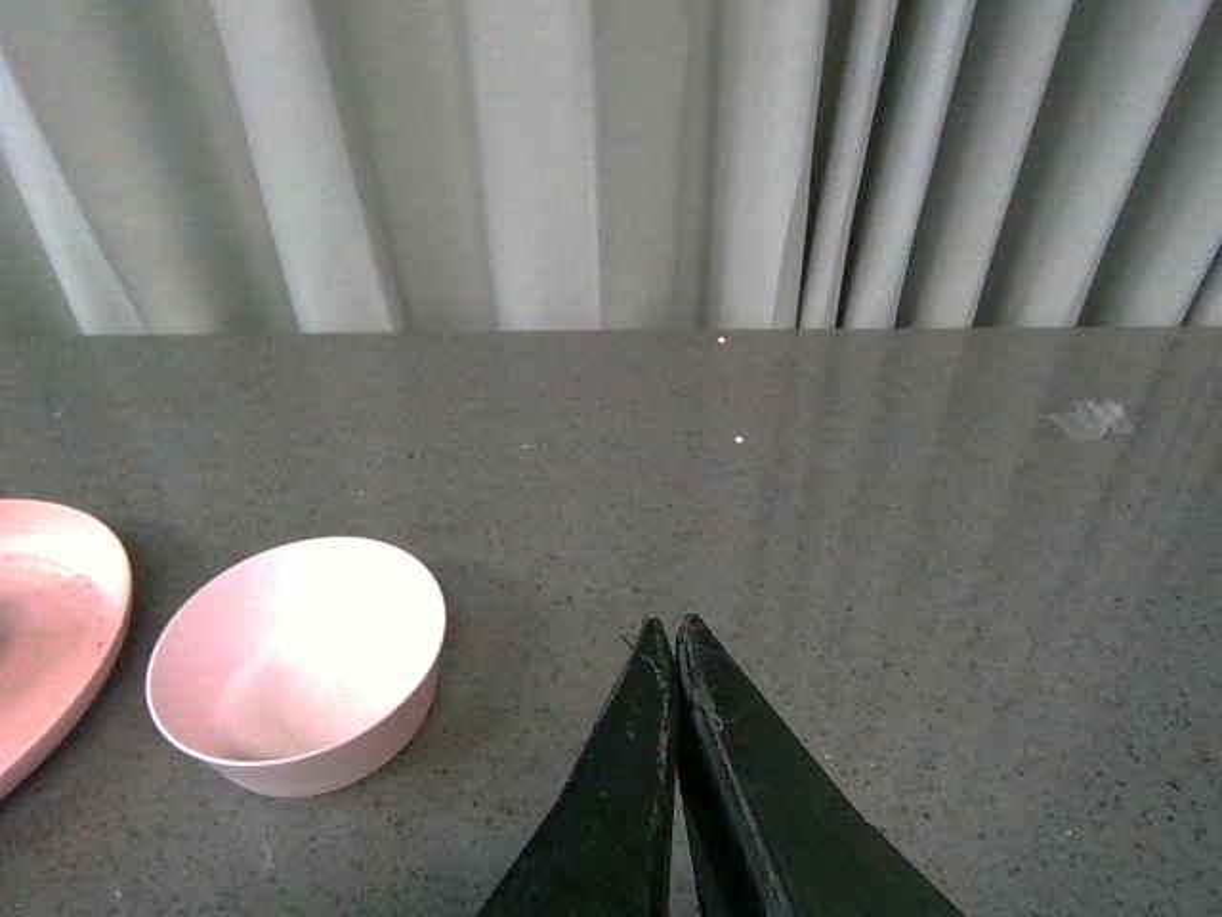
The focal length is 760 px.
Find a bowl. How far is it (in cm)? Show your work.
Location: (294, 669)
Edge pixels: (230, 778), (376, 540)
Size in pixels = √((376 - 230)² + (778 - 540)²) = 279 px
Real size ≈ 11.8 cm
Depth = focal length · real size / size in pixels = 760 · 11.8 / 279 = 32.1 cm
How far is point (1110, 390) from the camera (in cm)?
56.7
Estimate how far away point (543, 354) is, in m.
0.618
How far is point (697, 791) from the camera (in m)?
0.083
